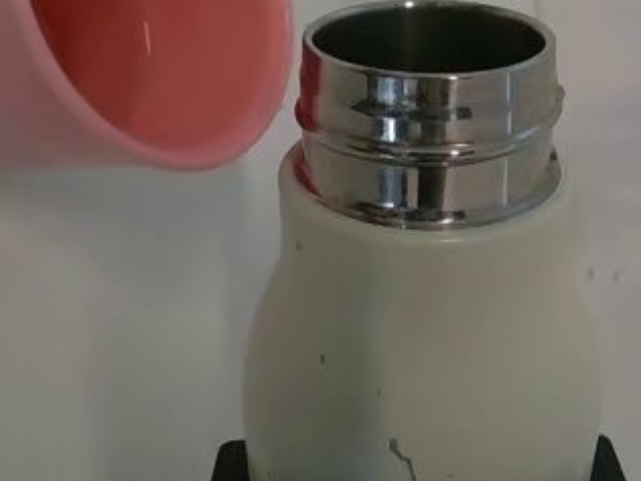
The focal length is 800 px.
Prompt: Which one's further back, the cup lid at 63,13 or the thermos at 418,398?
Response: cup lid

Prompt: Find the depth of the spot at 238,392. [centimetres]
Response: 26.9

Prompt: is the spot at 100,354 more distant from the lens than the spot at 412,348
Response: yes

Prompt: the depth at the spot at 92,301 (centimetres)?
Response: 22.7

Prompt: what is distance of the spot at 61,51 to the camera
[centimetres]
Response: 20.6

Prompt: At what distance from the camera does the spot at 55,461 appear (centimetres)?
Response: 21.5

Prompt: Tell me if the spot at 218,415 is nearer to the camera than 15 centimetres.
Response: no

